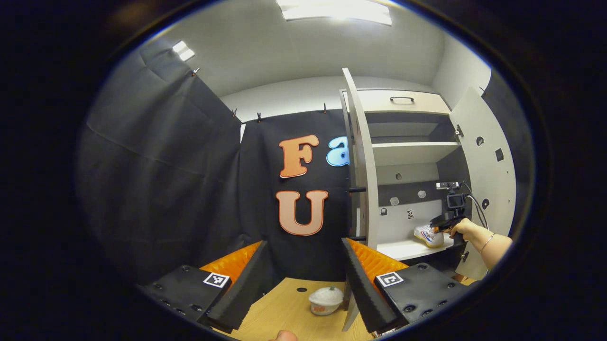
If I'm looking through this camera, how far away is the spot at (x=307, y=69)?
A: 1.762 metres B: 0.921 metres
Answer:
A
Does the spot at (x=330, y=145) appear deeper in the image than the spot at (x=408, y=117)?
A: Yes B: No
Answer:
A
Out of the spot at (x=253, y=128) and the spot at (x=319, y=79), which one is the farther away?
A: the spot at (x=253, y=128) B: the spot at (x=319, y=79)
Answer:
B
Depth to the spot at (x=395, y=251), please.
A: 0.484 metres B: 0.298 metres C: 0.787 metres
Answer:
A
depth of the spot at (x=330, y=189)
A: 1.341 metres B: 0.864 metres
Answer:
B
